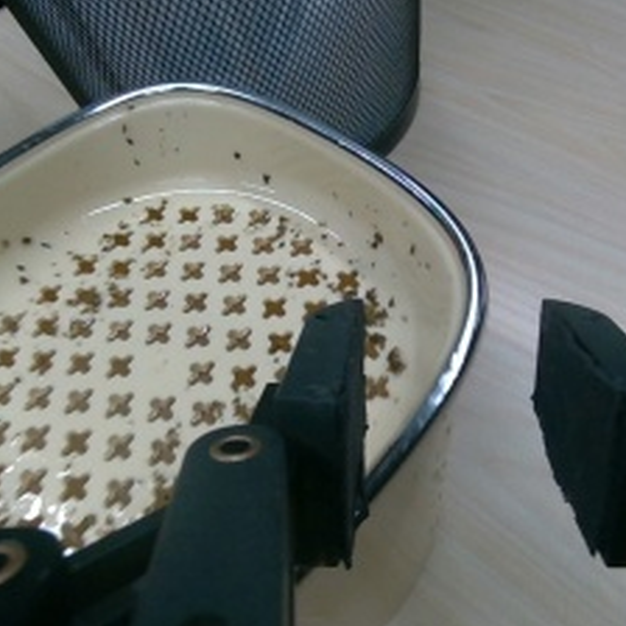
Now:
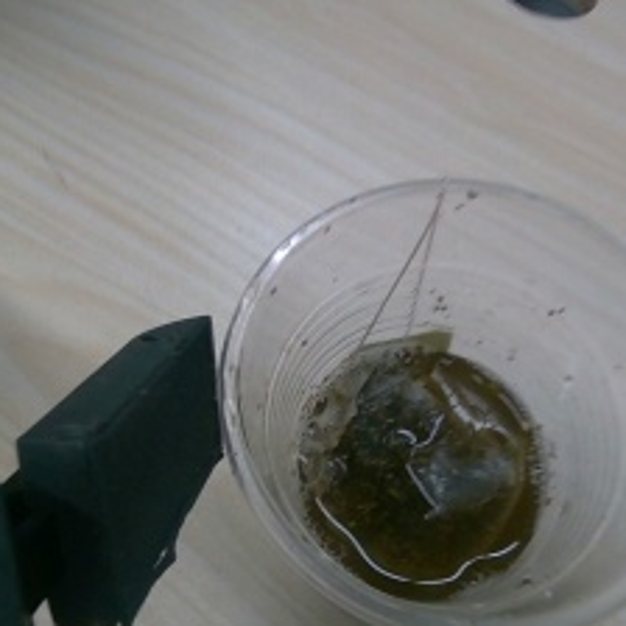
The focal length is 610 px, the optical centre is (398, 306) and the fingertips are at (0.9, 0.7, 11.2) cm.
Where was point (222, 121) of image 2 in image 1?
[595, 269]
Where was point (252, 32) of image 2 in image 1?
[592, 184]
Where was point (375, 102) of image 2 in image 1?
out of view
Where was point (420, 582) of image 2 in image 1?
out of view
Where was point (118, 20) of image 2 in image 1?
[482, 184]
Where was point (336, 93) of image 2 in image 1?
out of view
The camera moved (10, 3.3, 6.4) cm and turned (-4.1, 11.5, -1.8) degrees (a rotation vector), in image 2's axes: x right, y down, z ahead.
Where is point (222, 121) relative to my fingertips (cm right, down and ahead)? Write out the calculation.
Same point in image 1: (595, 269)
Lens distortion: small
Corrected for the turn = (595, 269) rotated by (4.1, -11.5, 1.8) degrees = (469, 231)
Disparity in x = 469 - 222 = 247 px
Pixels from centre = 469 - 398 = 71 px
Depth = (focal length * move right - pixels from centre * move ahead) / disparity = (610 * 10 - 71 * 6.4) / 247 = (6100 - 454.4) / 247 = 5645.6 / 247 = 22.9 cm
Right of the camera = (x - centre x) * depth / focal length = (222 - 398) * 22.9 / 610 = -6.6 cm
Down from the camera = (y - centre y) * depth / focal length = (121 - 306) * 22.9 / 610 = -6.9 cm
Offset = (right, down, depth) - fingertips = (-6.6, -6.9, 22.9) - (0.9, 0.7, 11.2) = (-7.5, -7.6, 11.7) cm
Is that point where the fingertips would close? no
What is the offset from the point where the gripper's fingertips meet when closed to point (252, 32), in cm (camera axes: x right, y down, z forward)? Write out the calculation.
Same point in image 1: (592, 184)
Lens distortion: small
Corrected for the turn = (592, 184) rotated by (4.1, -11.5, 1.8) degrees = (470, 148)
Disparity in x = 470 - 252 = 218 px
Pixels from centre = 470 - 398 = 72 px
Depth = (focal length * move right - pixels from centre * move ahead) / disparity = (610 * 10 - 72 * 6.4) / 218 = (6100 - 460.8) / 218 = 5639.2 / 218 = 25.9 cm
Right of the camera ~ -6.2 cm
Down from the camera ~ -11.8 cm
Offset = (right, down, depth) - fingertips = (-6.2, -11.8, 25.9) - (0.9, 0.7, 11.2) = (-7.1, -12.5, 14.7) cm
Is that point where the fingertips would close? no
